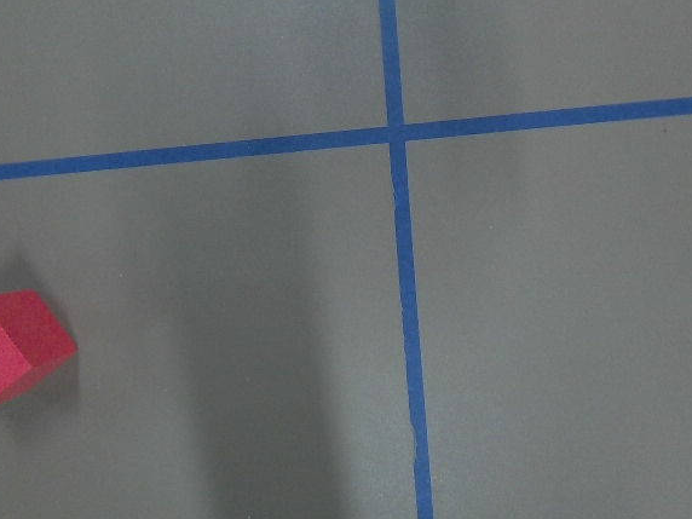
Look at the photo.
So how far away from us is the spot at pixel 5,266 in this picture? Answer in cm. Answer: 36.6 cm.
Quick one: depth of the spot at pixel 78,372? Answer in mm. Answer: 366 mm.
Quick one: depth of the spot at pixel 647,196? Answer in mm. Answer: 337 mm.
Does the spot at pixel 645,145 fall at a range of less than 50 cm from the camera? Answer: Yes.
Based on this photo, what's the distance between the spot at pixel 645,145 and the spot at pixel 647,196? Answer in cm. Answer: 3.1 cm.
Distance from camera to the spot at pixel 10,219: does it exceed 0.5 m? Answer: No.
